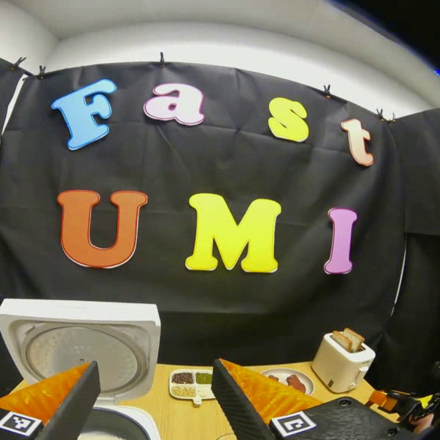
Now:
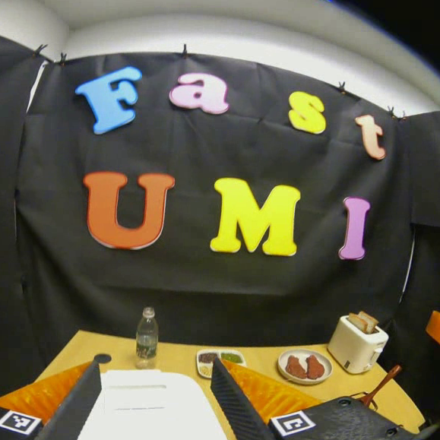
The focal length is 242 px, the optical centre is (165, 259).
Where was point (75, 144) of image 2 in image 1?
[50, 160]
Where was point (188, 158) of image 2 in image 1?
[163, 173]
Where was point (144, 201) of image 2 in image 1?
[117, 219]
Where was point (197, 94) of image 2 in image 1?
[172, 105]
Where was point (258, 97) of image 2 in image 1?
[236, 106]
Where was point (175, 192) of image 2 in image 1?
[148, 209]
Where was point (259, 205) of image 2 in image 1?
[237, 220]
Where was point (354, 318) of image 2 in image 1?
[338, 335]
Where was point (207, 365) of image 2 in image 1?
[180, 385]
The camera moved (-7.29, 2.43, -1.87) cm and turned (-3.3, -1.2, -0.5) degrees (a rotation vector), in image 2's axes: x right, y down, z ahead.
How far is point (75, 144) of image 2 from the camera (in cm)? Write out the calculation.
In image 1: (50, 160)
Lens distortion: too large to triangulate
Depth ≈ 74.1 cm
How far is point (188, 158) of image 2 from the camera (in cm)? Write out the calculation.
In image 1: (163, 173)
Lens distortion: too large to triangulate
Depth ≈ 77.5 cm
